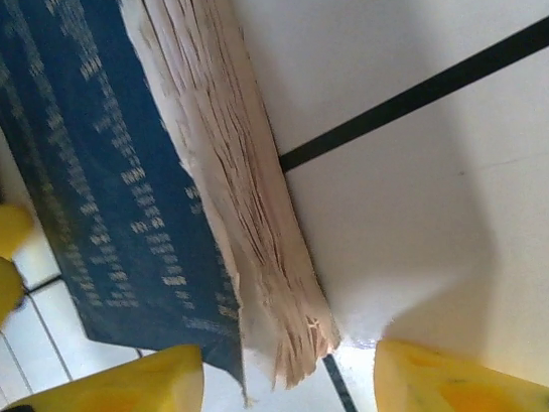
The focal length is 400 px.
Which sits in front relative to the camera, the point at <74, 4> or the point at <383, 13>?
Answer:
Weighing the point at <74, 4> against the point at <383, 13> for camera distance, the nearer is the point at <383, 13>.
Which sits in front relative to the camera, the point at <455, 229> or the point at <131, 327>?
Answer:
Weighing the point at <455, 229> against the point at <131, 327> for camera distance, the nearer is the point at <455, 229>.
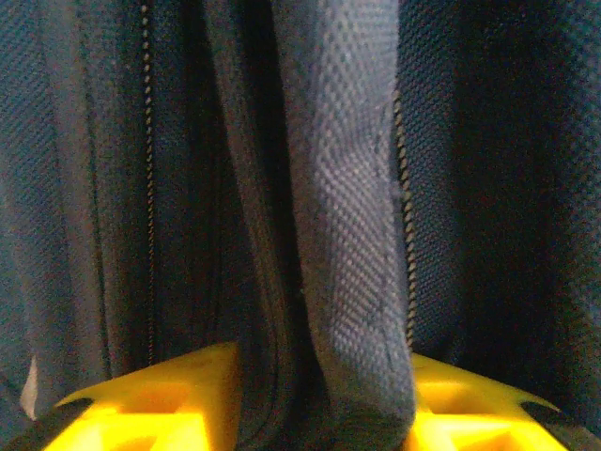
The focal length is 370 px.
Which sits in front relative to the camera, the point at <182, 185> or the point at <599, 188>?
Answer:
Weighing the point at <182, 185> against the point at <599, 188> for camera distance, the nearer is the point at <599, 188>.
